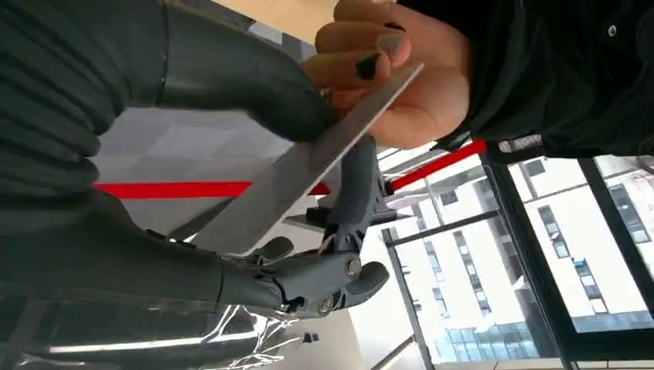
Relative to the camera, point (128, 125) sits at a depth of 1.90 m.
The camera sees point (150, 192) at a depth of 0.84 m.
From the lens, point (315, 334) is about 3.13 m away.
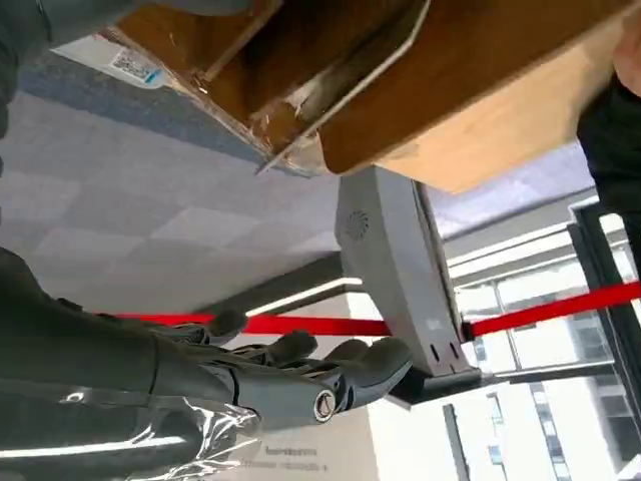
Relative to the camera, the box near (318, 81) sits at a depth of 0.15 m.
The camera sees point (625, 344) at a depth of 2.69 m.
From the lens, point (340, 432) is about 2.91 m away.
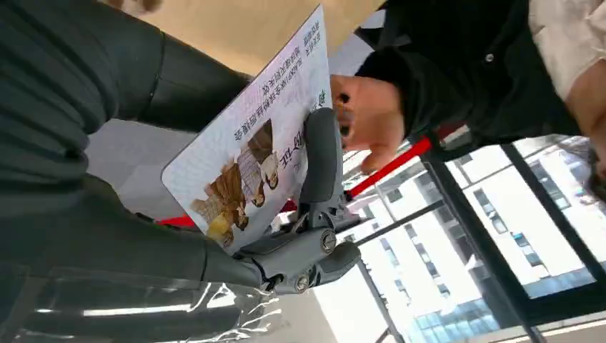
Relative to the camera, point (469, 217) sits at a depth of 2.91 m.
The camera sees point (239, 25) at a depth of 0.42 m.
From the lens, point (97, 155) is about 1.72 m away.
